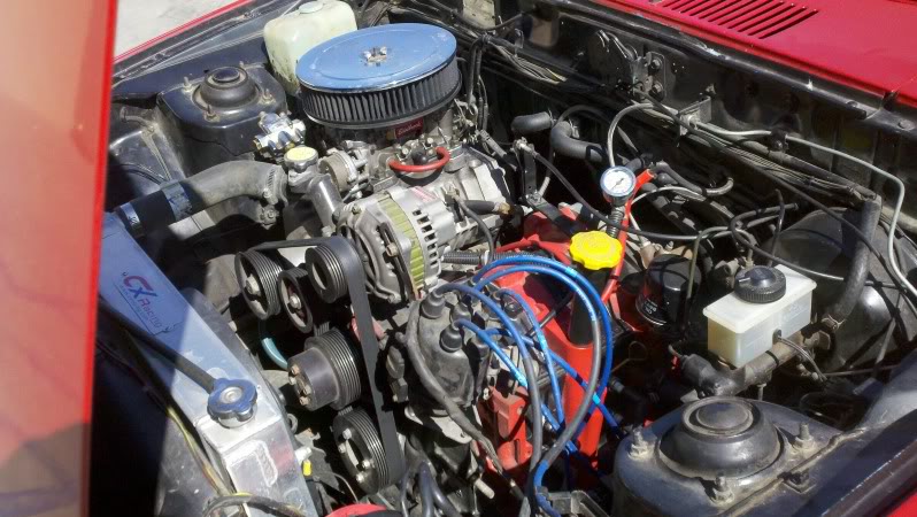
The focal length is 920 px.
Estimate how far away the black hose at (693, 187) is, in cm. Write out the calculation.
Endpoints: (649, 167), (733, 186)
Physical size ≈ 11.5 cm
Size in the image = √((733 − 649)² + (186 − 167)²) = 86 px
Distance = focal length × physical size ÷ size in the image = 920 × 11.5 ÷ 86 = 123.0 cm
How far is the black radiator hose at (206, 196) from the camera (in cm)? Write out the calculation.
Endpoints: (116, 213), (286, 178)
Physical size ≈ 24.3 cm
Size in the image = √((286 − 116)² + (213 − 178)²) = 174 px
Distance = focal length × physical size ÷ size in the image = 920 × 24.3 ÷ 174 = 128.5 cm
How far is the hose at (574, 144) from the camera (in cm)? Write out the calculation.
Endpoints: (555, 124), (605, 161)
Physical size ≈ 9.5 cm
Size in the image = √((605 − 555)² + (161 − 124)²) = 62 px
Distance = focal length × physical size ÷ size in the image = 920 × 9.5 ÷ 62 = 141.0 cm
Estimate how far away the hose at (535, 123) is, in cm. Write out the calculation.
Endpoints: (510, 127), (554, 119)
Physical size ≈ 7.1 cm
Size in the image = √((554 − 510)² + (127 − 119)²) = 45 px
Distance = focal length × physical size ÷ size in the image = 920 × 7.1 ÷ 45 = 145.2 cm
